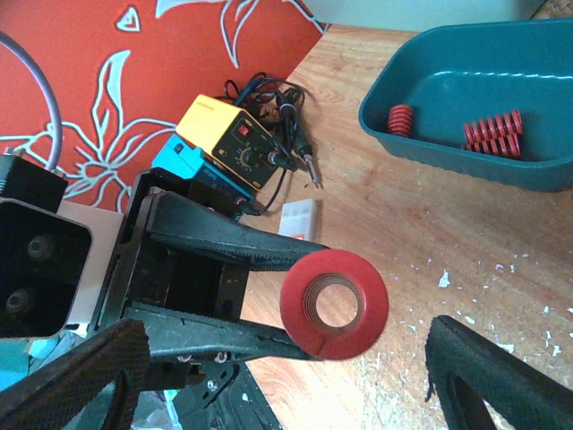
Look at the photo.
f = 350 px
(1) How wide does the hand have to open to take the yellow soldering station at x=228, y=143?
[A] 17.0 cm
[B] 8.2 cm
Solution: B
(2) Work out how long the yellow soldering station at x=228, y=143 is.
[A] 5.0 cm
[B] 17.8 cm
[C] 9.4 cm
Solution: B
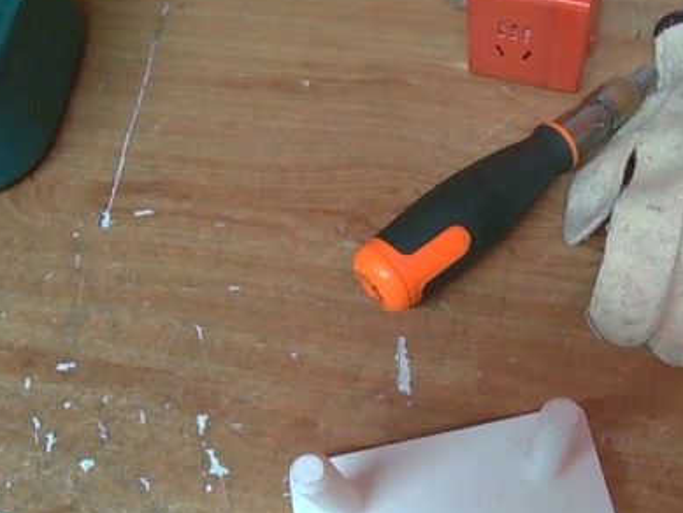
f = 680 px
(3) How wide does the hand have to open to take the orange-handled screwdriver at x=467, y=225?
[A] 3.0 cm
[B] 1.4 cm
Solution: A
